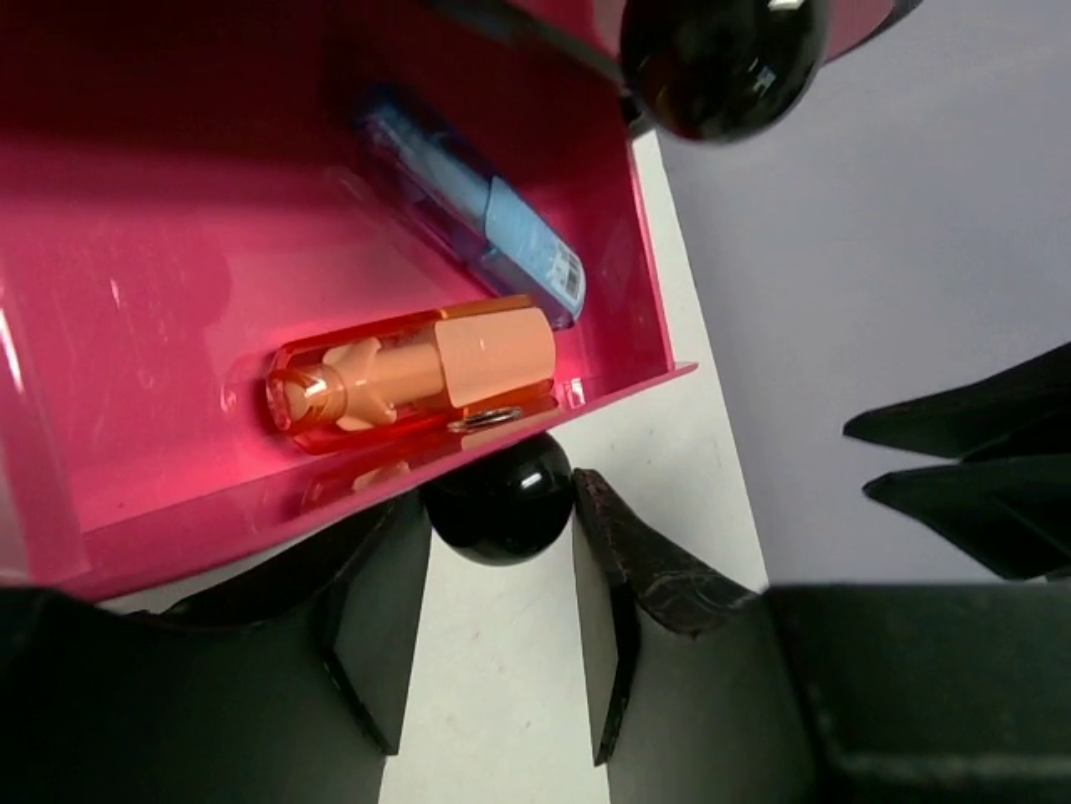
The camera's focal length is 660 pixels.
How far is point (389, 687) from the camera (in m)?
0.106
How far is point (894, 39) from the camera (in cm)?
50.6
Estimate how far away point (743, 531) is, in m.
0.579
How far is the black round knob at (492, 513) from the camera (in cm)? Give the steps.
Real size ≈ 2.9 cm
Edge pixels: (440, 537), (572, 479)
Size in pixels = sqrt((572 - 440)^2 + (537 - 479)^2) = 144 px
Depth = focal length * real size / size in pixels = 660 * 2.9 / 144 = 13.3 cm
